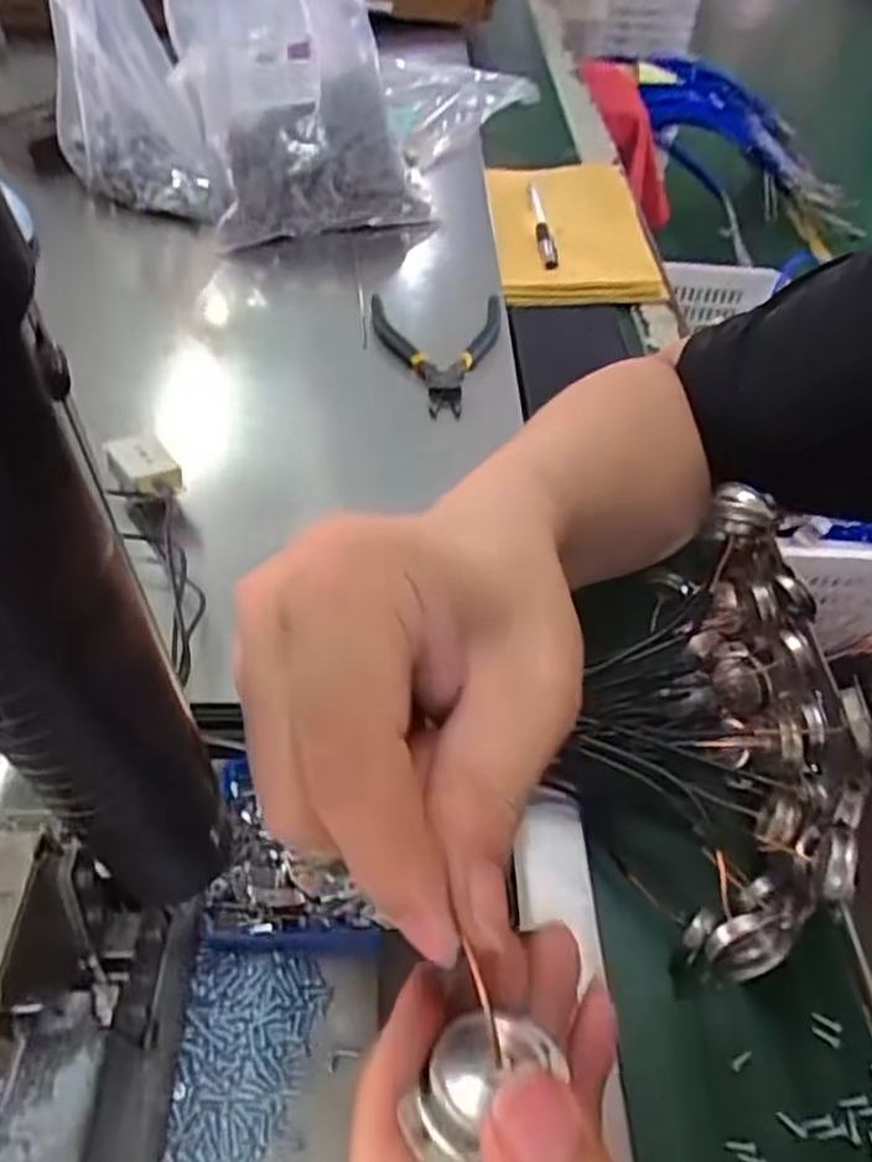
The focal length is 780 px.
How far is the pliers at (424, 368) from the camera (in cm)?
51.1
